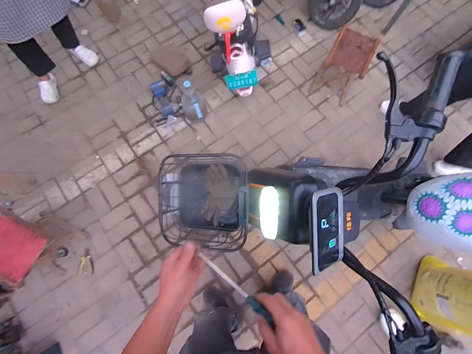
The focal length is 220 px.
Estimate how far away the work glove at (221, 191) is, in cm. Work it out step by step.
Edges: (220, 164), (216, 226)
True size across the line of sight ~ 23.6 cm
Size in the image = sqrt((220 - 216)**2 + (226 - 164)**2) = 62 px
Depth = focal length * true size / size in the image = 220 * 23.6 / 62 = 83.7 cm
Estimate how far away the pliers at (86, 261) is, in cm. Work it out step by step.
Edges: (86, 248), (86, 273)
True size across the line of sight ~ 14.9 cm
Size in the image = 273 - 248 = 25 px
Depth = focal length * true size / size in the image = 220 * 14.9 / 25 = 131.1 cm
